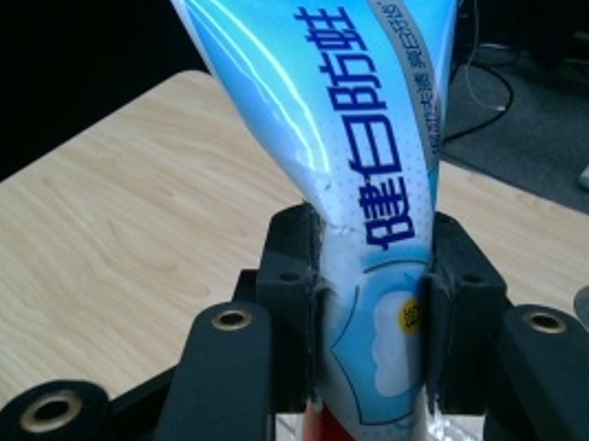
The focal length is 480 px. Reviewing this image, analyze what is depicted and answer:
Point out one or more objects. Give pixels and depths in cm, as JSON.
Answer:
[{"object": "toothpaste tube", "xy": [351, 131], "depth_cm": 8.3}]

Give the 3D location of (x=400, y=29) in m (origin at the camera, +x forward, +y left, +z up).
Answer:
(0.088, -0.020, 0.035)

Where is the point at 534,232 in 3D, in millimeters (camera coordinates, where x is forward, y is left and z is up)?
(379, -196, -10)

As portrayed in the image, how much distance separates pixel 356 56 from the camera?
85mm

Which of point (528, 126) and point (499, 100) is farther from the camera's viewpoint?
point (499, 100)

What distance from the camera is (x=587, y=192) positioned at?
122.7 cm

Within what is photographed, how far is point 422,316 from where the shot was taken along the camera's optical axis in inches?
3.34

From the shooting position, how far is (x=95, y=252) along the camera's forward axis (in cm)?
43.0

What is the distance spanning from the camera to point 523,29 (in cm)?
151.7

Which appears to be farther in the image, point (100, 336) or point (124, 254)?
point (124, 254)

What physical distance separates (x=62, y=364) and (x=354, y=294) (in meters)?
0.34

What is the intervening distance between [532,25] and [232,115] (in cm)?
133.3

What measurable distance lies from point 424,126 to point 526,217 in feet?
1.16

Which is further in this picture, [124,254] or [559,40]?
[559,40]

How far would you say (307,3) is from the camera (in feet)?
0.28

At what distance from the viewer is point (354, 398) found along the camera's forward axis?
84 millimetres

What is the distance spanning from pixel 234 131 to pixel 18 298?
0.857 feet

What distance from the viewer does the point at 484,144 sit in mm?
1418
